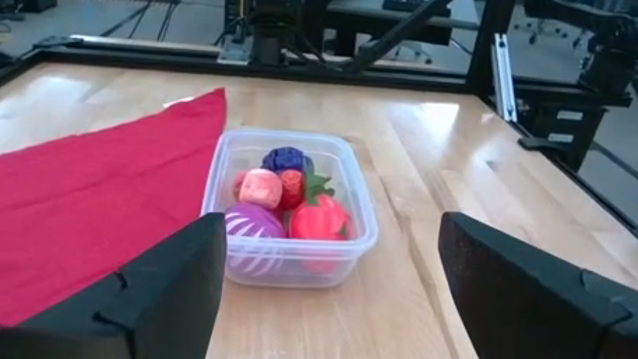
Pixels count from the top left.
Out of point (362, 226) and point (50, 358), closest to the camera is point (50, 358).
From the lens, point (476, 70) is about 78.0 centimetres away.
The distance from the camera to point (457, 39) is 95.0 centimetres.
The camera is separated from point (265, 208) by 33.3 centimetres.
